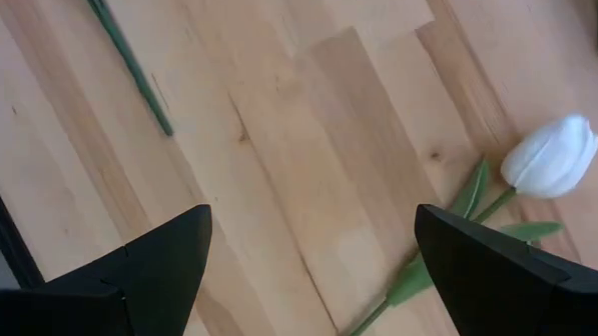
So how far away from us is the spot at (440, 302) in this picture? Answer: 8.3 inches
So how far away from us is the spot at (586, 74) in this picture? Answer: 7.5 inches
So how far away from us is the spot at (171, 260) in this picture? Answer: 3.0 inches
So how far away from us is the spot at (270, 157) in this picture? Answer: 8.3 inches
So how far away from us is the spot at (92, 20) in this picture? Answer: 8.3 inches
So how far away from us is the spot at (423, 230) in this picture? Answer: 4.0 inches
